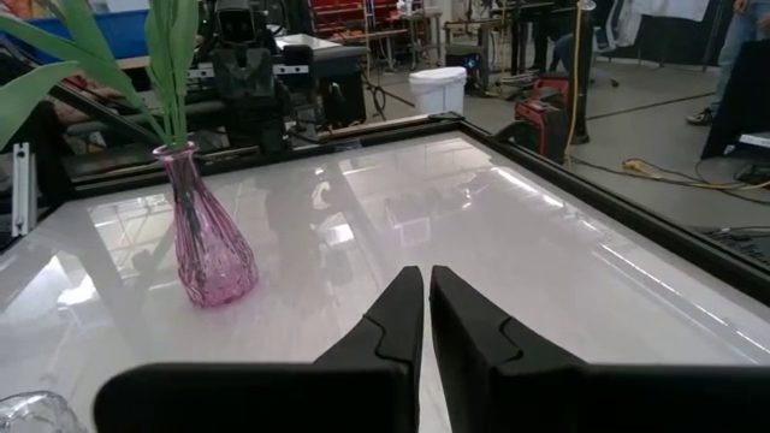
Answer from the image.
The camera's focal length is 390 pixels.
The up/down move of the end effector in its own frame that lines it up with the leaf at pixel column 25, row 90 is 2 inches up.
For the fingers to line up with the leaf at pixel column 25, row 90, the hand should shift 9 inches to the left.
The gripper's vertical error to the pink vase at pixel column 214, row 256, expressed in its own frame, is 4 inches down.
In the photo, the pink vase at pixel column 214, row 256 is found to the left of the gripper.
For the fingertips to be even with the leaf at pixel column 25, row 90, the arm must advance 6 inches.
